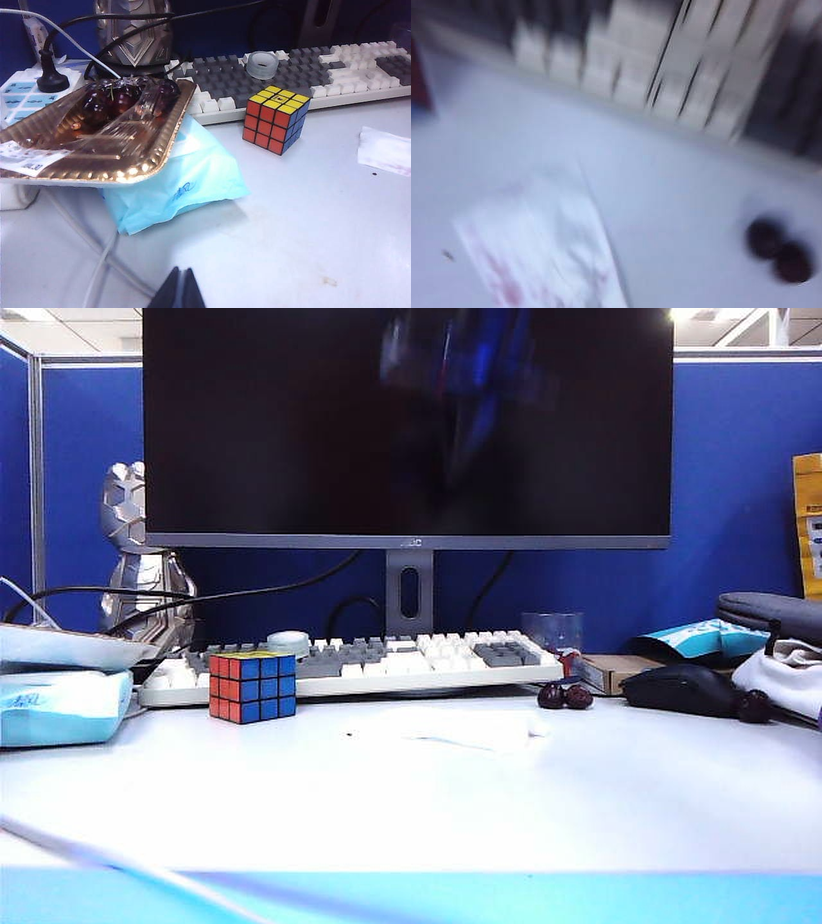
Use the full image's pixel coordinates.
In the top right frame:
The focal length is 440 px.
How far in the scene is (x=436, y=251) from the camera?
12.76 inches

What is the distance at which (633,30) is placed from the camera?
29.3cm

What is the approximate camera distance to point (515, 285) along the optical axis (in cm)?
32.3

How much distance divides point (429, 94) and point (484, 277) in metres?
0.142

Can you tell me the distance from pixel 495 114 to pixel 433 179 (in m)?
0.067

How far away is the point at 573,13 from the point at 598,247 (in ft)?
0.548

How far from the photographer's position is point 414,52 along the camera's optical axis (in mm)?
326

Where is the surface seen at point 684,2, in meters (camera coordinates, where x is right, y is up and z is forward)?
(0.044, 0.099, 0.290)

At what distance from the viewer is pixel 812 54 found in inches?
11.42

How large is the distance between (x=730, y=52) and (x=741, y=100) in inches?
1.30

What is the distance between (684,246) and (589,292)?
77 millimetres

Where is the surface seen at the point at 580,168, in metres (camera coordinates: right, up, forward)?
(-0.027, -0.011, 0.331)

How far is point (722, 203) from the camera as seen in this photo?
1.084 feet

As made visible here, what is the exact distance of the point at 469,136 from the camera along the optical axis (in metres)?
0.331

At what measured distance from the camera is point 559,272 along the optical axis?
323 mm

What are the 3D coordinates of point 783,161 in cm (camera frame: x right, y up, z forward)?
(11.4, -0.5, 30.1)

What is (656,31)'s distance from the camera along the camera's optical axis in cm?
29.3

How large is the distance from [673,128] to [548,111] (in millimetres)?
96
